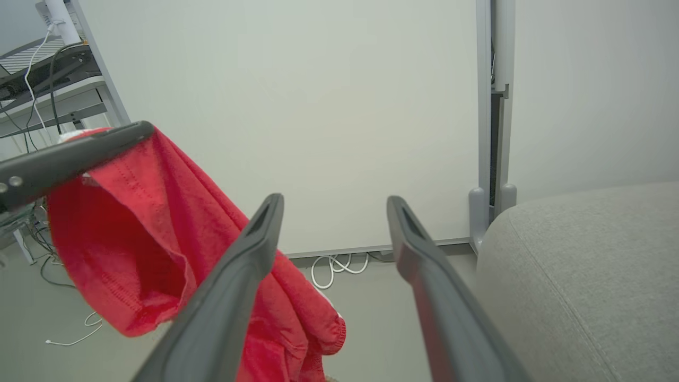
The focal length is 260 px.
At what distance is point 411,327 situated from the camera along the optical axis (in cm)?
63.8

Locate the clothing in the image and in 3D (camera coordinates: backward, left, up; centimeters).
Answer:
[133,239], at (-16.9, 13.5, -3.4)

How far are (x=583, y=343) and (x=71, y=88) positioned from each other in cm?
132.9

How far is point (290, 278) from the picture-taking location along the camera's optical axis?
0.22m

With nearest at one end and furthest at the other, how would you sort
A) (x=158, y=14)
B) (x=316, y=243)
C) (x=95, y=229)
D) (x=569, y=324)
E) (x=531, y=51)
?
(x=95, y=229)
(x=569, y=324)
(x=531, y=51)
(x=158, y=14)
(x=316, y=243)

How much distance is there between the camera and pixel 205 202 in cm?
17.9

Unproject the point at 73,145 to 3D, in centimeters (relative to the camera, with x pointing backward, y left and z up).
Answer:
(-12.8, 13.6, 2.2)

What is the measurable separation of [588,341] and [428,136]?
0.52 m

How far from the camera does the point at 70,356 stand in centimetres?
76.4

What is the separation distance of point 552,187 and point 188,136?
3.383ft

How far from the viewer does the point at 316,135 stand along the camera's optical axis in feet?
2.30

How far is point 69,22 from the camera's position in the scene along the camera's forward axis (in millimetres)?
711

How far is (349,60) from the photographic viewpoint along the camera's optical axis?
0.61 meters

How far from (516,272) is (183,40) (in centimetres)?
85.2

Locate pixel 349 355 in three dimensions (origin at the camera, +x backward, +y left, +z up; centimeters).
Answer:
(-60.6, -3.0, -39.6)

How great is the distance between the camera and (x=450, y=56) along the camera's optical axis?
1.907 feet

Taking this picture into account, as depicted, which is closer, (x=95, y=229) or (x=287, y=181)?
(x=95, y=229)

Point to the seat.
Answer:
(583,254)

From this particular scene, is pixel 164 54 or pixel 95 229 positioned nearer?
pixel 95 229
